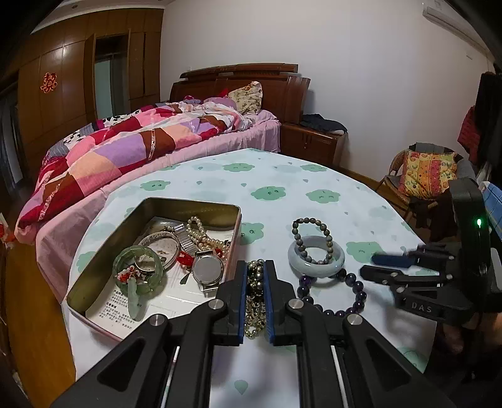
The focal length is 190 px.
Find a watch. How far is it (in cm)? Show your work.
Pixel: (208, 268)
Endpoints: (203, 250), (213, 290)
Size in the image = √((213 - 203)² + (290 - 250)²) = 41 px
Physical size ≈ 4.3 cm
Distance = focal length · physical size / size in the image = 190 · 4.3 / 41 = 19.9 cm
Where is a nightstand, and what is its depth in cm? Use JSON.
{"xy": [300, 142], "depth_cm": 154.2}
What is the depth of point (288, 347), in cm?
14.7
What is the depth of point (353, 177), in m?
1.75
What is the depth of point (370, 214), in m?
0.31
